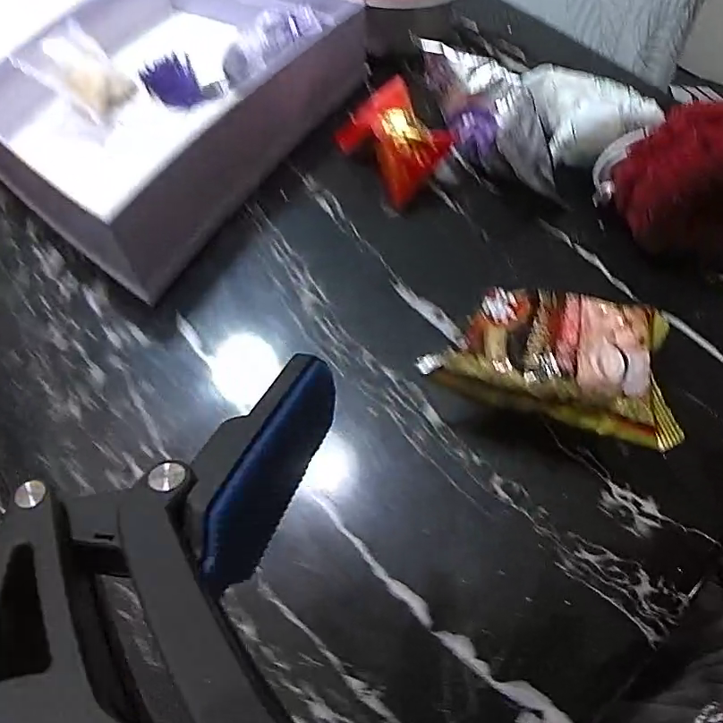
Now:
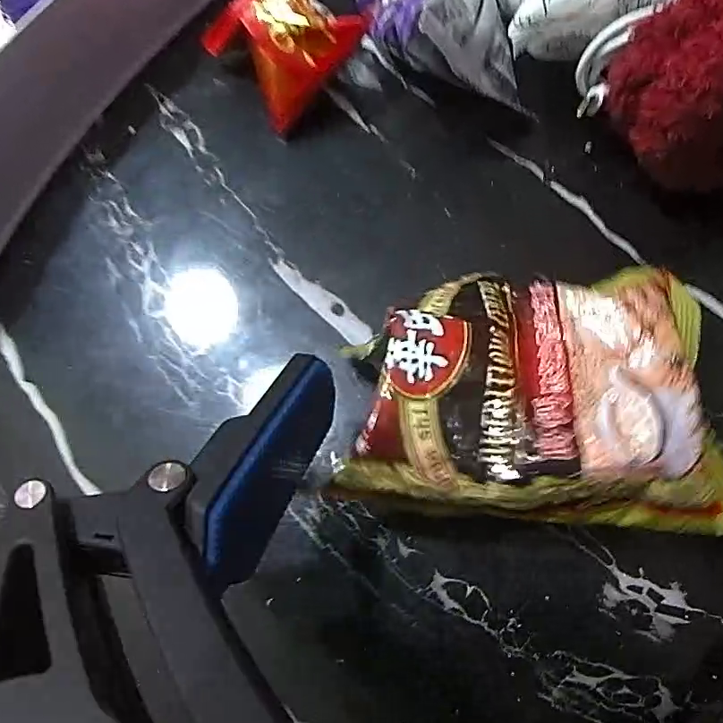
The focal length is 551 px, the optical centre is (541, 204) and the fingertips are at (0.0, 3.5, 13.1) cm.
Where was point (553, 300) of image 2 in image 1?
[577, 300]
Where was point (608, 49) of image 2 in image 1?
[613, 159]
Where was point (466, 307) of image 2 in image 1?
[526, 297]
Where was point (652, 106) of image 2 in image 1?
[640, 197]
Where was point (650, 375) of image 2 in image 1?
[624, 342]
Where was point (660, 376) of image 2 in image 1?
[630, 343]
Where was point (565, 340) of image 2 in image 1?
[580, 319]
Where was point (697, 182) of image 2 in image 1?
[671, 247]
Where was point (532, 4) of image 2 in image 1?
[565, 128]
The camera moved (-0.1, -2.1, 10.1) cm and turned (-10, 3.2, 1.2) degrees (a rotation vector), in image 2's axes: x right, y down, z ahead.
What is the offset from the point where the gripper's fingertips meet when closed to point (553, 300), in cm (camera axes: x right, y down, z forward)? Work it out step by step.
In image 1: (577, 300)
Lens distortion: small
Without the rotation = (577, 300) rotated by (10, -3.2, -1.2) degrees = (547, 202)
Disparity in y = 202 − 300 = -98 px
Pixels from centre = 202 − 204 = -2 px
Depth = (focal length × move down − pixels from centre × move ahead) / disparity = (551 × (-2.1) − (-2) × 10.1) / (-98) = (-1157.1 − (-20.2)) / (-98) = -1136.9 / (-98) = 11.6 cm
Right of the camera = (x − centre x) × depth / focal length = (553 − 541) × 11.6 / 551 = 0.3 cm
Down from the camera = (y − centre y) × depth / focal length = (300 − 204) × 11.6 / 551 = 2.0 cm
From the fingertips = (right, down, depth) − fingertips = (0.3, 2.0, 11.6) − (0.0, 3.5, 13.1) = (0.3, -1.5, -1.5) cm
Would the fingertips close on that exact spot? maybe
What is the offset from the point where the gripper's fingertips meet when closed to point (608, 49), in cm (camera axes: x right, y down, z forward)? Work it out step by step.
In image 1: (613, 159)
Lens distortion: small
Without the rotation = (613, 159) rotated by (10, -3.2, -1.2) degrees = (582, 59)
Disparity in x = 582 − 608 = -26 px
Pixels from centre = 582 − 541 = 41 px
Depth = (focal length × move right − pixels from centre × move ahead) / disparity = (551 × (-0.1) − 41 × 10.1) / (-26) = (-55.1 − 414.1) / (-26) = -469.2 / (-26) = 18.0 cm
Right of the camera ≈ 2.3 cm
Down from the camera ≈ -5.2 cm
From the fingertips = (right, down, depth) − fingertips = (2.3, -5.2, 18.0) − (0.0, 3.5, 13.1) = (2.3, -8.7, 4.9) cm
Would the fingertips close on that exact spot? no
